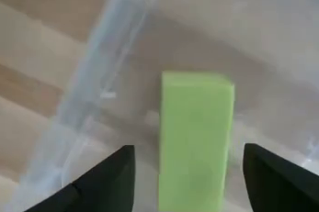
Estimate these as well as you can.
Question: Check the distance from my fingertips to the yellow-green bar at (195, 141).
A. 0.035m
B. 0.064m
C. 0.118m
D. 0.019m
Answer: D.

